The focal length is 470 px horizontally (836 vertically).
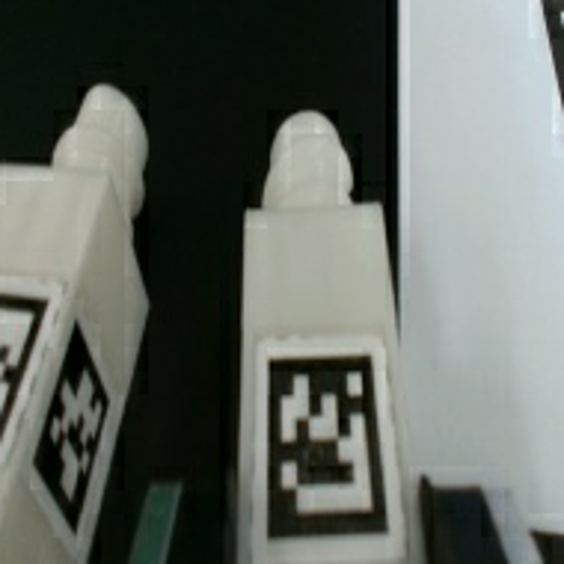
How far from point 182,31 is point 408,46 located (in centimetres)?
8.8

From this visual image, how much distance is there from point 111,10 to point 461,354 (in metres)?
0.160

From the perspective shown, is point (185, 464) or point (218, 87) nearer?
point (185, 464)

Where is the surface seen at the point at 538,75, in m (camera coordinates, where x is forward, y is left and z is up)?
(0.157, -0.088, 0.040)

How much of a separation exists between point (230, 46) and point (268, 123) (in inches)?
1.26

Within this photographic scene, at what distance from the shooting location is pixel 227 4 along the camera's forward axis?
192 millimetres

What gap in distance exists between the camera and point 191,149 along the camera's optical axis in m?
0.160

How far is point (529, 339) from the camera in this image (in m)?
0.119

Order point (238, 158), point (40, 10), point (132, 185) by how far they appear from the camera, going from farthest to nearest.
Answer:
point (40, 10)
point (238, 158)
point (132, 185)

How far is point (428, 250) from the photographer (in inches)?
5.26

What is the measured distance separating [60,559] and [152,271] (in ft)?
0.179

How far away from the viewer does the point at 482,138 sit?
5.86 inches

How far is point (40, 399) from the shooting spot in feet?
0.303

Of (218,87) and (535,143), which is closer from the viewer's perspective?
(535,143)

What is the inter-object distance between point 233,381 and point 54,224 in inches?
1.86

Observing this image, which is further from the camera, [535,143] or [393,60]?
[393,60]

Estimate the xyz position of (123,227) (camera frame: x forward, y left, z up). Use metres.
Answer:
(0.119, 0.040, 0.008)

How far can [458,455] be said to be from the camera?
4.31 inches

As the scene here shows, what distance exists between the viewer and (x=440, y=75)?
16.2 cm

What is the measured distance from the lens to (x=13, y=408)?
0.092 meters

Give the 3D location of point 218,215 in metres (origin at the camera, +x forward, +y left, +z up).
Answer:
(0.147, 0.020, 0.012)

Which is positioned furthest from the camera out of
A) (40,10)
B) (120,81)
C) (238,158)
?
(40,10)

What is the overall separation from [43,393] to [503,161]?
130 mm
